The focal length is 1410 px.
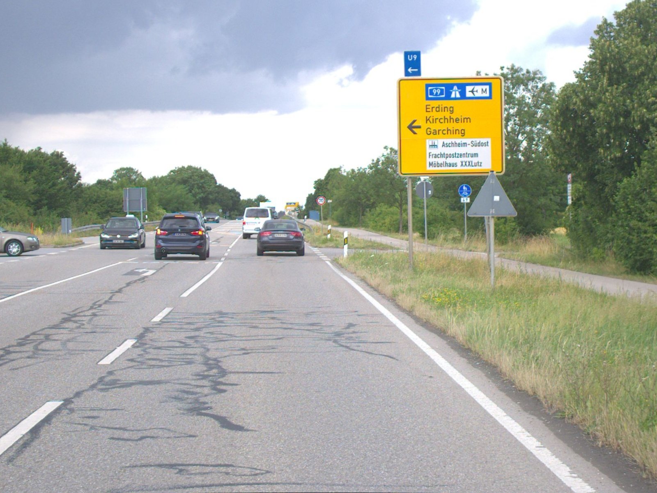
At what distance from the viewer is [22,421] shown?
10.2 m

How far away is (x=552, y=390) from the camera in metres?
11.5

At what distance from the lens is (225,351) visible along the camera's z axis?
15739 millimetres

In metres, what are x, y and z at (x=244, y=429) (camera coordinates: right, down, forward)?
(-0.60, 1.30, 10.01)

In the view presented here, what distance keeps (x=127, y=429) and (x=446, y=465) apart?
8.30 feet

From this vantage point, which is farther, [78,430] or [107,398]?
[107,398]

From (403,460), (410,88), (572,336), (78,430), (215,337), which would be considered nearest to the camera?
(403,460)

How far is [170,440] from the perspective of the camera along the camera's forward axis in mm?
9420

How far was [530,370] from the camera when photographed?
1258cm

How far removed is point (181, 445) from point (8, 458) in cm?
114

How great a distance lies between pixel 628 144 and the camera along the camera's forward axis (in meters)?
41.9

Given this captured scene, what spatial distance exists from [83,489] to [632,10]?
39.7 m

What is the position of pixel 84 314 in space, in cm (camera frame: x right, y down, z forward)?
(-373, 103, 2141)

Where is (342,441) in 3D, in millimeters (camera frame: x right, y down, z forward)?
(92, 1306, 9502)

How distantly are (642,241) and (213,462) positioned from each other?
2946 cm

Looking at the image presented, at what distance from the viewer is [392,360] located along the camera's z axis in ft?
48.4

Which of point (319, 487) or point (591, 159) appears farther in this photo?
point (591, 159)

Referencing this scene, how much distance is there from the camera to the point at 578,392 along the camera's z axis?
1071 cm

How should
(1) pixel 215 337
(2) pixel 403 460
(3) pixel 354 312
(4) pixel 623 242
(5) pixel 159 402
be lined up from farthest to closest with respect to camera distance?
(4) pixel 623 242, (3) pixel 354 312, (1) pixel 215 337, (5) pixel 159 402, (2) pixel 403 460

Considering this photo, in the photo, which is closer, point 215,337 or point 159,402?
point 159,402

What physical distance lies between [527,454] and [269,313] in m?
12.8

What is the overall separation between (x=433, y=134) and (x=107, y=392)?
2335 cm

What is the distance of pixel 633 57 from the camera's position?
139 ft
